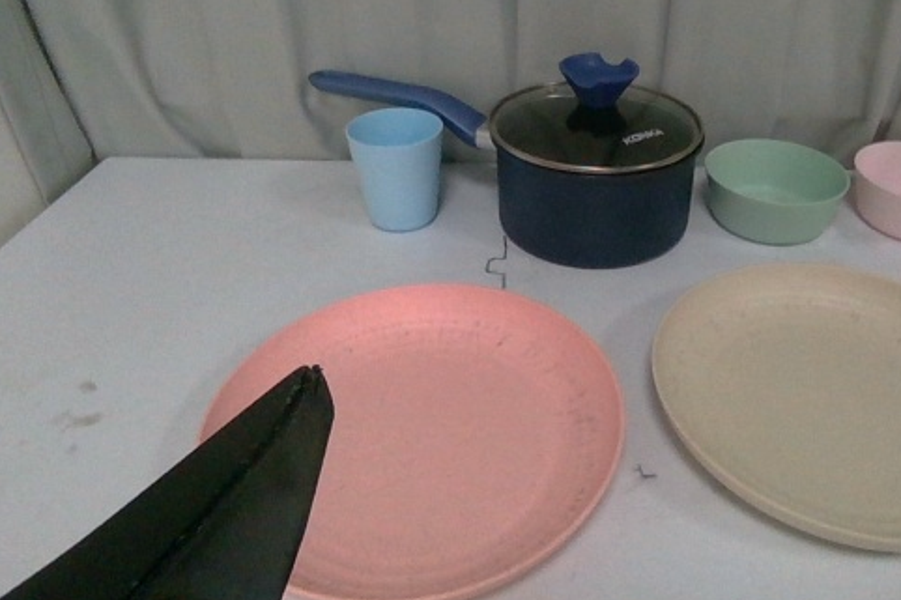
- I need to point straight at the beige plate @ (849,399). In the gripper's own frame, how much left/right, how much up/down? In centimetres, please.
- 17 cm to the right, 25 cm down
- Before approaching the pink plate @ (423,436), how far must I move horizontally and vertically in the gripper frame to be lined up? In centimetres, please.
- 8 cm to the left, 25 cm down
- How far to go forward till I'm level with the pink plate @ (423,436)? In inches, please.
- 9 in
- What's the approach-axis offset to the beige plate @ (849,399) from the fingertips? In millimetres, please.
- 255 mm
